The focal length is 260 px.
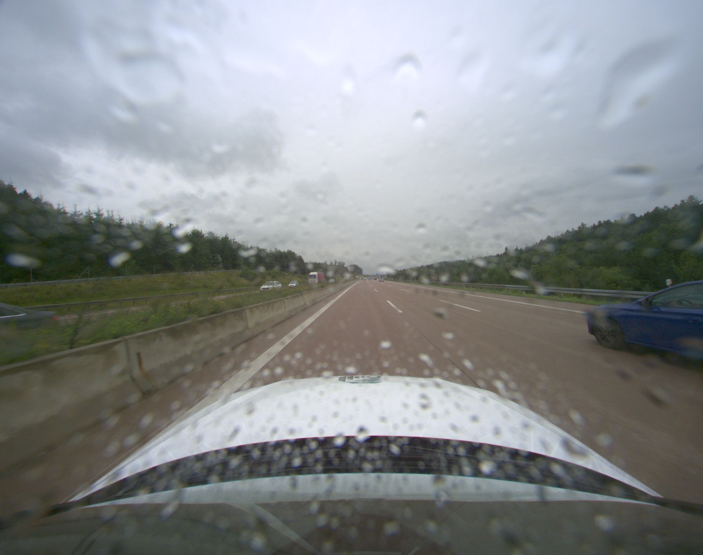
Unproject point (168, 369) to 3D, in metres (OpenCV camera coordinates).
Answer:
(-2.85, 1.40, 4.00)

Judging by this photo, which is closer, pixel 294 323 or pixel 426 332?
pixel 426 332

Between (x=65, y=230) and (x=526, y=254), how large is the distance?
96.6 meters

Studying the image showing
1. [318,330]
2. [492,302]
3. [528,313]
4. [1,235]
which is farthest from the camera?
[1,235]

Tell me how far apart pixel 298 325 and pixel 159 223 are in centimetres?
5370

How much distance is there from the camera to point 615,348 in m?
5.35

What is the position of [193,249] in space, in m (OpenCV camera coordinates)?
(-38.92, -6.13, 62.88)

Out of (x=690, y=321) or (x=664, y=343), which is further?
(x=664, y=343)

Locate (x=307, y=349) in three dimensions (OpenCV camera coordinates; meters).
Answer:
(-1.04, 1.54, 5.60)

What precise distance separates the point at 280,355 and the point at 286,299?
579 centimetres

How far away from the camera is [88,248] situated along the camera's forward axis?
37.0 metres

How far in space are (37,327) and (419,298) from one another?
671 inches

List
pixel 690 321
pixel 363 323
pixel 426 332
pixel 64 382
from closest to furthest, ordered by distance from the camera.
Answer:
pixel 64 382 → pixel 690 321 → pixel 426 332 → pixel 363 323

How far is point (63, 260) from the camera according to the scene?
105 feet

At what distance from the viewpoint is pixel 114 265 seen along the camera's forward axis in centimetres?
3896

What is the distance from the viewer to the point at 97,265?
1443 inches

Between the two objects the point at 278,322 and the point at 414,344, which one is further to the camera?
the point at 278,322

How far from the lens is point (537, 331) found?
279 inches

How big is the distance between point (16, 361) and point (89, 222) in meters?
59.9

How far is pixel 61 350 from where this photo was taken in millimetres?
2840

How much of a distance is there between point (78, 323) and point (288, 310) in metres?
7.03

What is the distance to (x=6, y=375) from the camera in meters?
2.25

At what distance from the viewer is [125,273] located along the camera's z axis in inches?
1537
